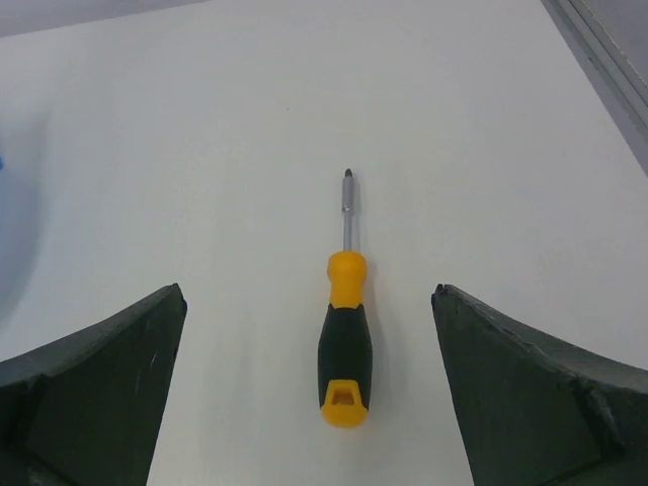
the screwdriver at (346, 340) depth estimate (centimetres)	25.0
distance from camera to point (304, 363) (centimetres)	27.4
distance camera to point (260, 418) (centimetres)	25.9
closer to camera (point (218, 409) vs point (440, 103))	point (218, 409)
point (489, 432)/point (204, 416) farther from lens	point (204, 416)
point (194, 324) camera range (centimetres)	29.8
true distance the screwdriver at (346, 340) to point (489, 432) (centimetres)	14.9
